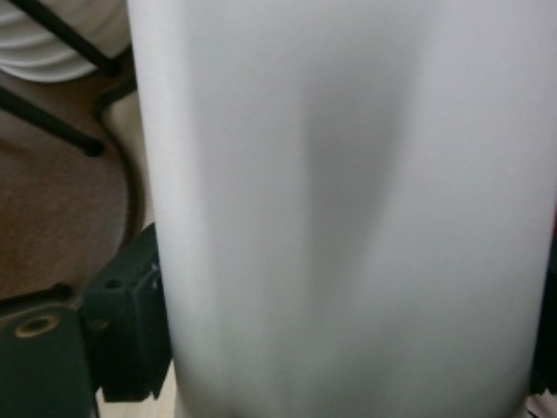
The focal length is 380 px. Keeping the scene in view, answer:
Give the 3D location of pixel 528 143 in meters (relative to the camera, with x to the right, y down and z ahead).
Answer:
(0.033, -0.009, 0.047)

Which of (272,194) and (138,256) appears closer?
(272,194)

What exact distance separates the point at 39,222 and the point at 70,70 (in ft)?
0.22

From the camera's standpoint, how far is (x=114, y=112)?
188 mm

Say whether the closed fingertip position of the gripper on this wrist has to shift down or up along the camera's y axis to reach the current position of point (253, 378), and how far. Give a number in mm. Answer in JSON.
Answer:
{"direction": "down", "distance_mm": 17}

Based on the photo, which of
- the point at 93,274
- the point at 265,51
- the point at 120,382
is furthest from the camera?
the point at 93,274

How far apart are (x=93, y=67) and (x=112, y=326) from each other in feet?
0.49

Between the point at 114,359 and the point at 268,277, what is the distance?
0.03 meters

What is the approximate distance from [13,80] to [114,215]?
79 mm

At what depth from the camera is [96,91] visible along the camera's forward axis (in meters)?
0.18

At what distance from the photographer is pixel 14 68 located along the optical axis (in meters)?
0.17

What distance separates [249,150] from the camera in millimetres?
47

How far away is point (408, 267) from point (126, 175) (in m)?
0.16

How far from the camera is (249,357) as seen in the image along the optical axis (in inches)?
2.10

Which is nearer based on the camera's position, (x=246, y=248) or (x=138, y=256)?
(x=246, y=248)

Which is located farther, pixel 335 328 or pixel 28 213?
pixel 28 213

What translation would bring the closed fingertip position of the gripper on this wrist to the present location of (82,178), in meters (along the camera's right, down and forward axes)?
(-0.104, -0.021, 0.061)

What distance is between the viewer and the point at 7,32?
5.59 inches

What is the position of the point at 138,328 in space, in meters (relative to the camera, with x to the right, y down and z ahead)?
(-0.023, 0.020, 0.063)

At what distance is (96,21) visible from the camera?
15.6 cm

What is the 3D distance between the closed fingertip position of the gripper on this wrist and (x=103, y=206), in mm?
112

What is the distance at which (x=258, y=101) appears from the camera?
45 millimetres

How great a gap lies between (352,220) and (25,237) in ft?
0.57

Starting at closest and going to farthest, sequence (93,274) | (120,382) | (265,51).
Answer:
(265,51)
(120,382)
(93,274)

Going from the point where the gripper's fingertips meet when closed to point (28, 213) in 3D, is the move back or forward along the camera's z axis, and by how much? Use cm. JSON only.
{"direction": "forward", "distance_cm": 6.0}

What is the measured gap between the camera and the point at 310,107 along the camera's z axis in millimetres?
44

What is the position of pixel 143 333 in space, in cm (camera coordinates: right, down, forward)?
(-2.2, 2.1, 6.4)
